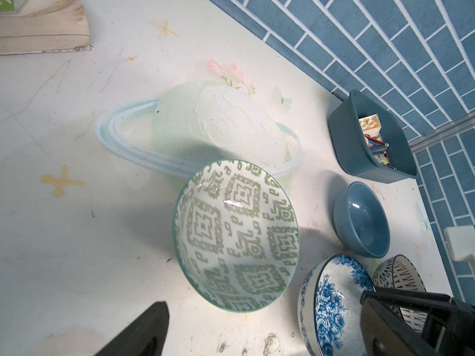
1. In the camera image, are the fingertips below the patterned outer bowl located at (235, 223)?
Yes.
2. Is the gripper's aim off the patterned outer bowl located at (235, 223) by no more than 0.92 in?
No.
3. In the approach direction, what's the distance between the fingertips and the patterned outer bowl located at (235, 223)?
10.0 cm.
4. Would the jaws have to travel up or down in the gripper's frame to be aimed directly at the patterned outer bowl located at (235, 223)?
Down.
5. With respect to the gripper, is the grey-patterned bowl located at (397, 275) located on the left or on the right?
Right.
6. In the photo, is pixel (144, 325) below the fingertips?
Yes.
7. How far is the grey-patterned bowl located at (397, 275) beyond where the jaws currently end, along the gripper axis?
14.9 cm.
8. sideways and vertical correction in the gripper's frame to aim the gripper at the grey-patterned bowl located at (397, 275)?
20.0 cm to the right, 15.1 cm down.
